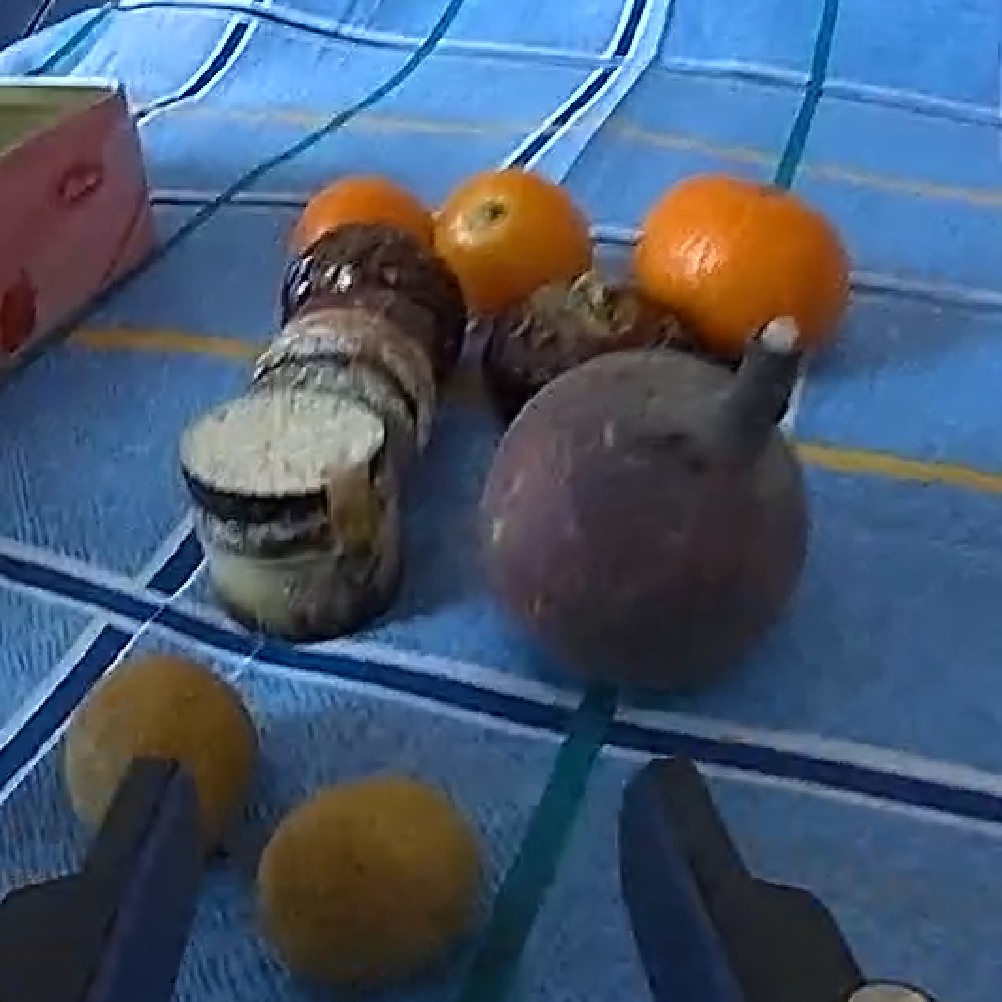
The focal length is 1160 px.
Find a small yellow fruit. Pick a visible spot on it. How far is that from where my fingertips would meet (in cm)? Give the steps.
Where the fingertips would meet: pixel (411, 805), depth: about 12.9 cm
Small yellow fruit: pixel (367, 875), depth: about 12.6 cm
Forward = object depth - fingertip depth = 12.6 - 12.9 = -0.3 cm
Right of the fingertips: about -0.5 cm
Down from the fingertips: about 0.7 cm
Straight-line distance = sqrt(forward^2 + right^2 + down^2) = sqrt((-0.3)^2 + (-0.5)^2 + 0.7^2) = 0.9 cm
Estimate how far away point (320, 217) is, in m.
0.256
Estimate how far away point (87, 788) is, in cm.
14.1
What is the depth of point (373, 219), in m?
0.251
